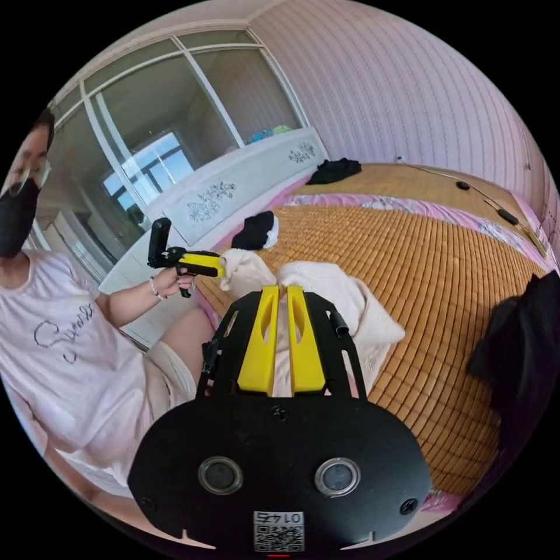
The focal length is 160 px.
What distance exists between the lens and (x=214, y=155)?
100.4cm

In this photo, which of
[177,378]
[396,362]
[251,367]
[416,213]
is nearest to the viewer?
[251,367]

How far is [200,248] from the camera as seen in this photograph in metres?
1.08

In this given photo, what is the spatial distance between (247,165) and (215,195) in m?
0.36

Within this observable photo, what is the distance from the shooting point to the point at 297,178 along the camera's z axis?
1336 millimetres

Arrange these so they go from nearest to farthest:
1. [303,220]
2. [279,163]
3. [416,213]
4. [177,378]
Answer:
[177,378] < [416,213] < [303,220] < [279,163]

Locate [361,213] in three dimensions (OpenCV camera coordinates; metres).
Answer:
(0.382, -0.341, 0.681)

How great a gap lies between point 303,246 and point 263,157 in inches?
40.50

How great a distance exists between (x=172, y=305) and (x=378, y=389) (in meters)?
1.53

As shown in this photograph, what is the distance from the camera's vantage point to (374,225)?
59.0 cm

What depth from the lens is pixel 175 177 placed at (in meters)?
0.92

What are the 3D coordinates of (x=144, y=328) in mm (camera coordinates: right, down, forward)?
(-1225, 386, 1129)

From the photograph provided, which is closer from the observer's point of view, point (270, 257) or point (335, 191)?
point (270, 257)

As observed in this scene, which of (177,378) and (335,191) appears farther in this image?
(335,191)

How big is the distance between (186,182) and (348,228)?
1073 mm

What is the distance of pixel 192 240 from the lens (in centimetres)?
103.1

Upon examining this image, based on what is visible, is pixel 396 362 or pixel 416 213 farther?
pixel 416 213

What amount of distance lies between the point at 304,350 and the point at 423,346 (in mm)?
371

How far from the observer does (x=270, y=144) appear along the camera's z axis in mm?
1098

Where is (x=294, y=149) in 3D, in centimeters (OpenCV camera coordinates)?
(12.8, -128.3, 123.0)

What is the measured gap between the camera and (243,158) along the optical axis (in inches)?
40.58

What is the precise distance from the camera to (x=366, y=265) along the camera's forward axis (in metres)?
0.48

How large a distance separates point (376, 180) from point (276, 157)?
852 mm
